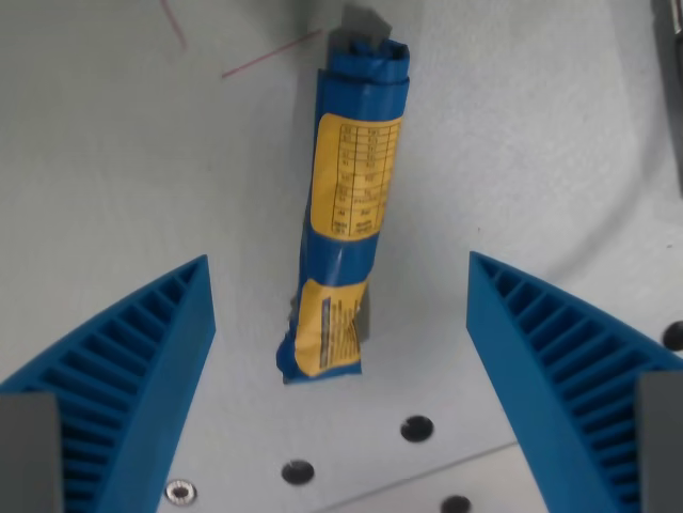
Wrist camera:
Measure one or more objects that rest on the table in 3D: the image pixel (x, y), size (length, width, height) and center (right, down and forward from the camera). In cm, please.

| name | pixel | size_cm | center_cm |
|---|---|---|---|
| blue rolled plastic package | [362, 93] | [14.8, 3.5, 3.6] | [-0.2, -1.4, 27.6] |

